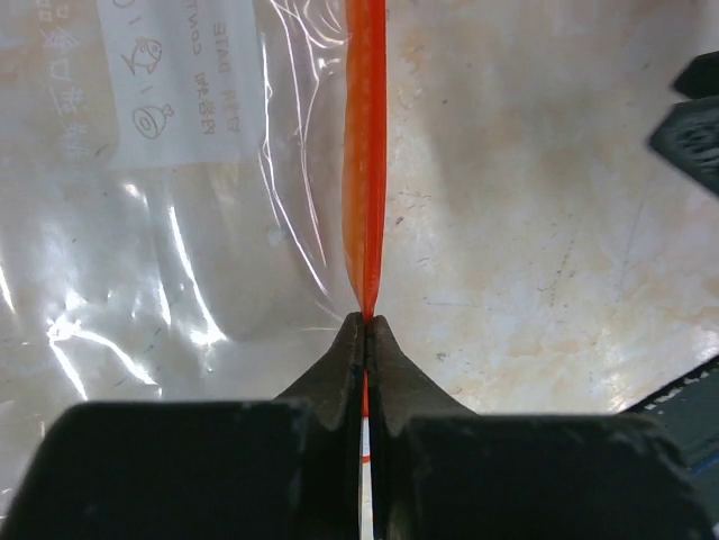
which one is more distant pixel (83, 340) or pixel (487, 204)

pixel (487, 204)

Give the depth of the zipper at (365, 169) relative to the camera. Report lengths in mm. Just the number.

136

What distance separates pixel (283, 167) from the camera, in mm? Just the number.

156

distance camera pixel (695, 271)
Report lengths in mm. Just the number.

229

Is pixel (170, 131) more remote from the camera than pixel (489, 520)?

yes

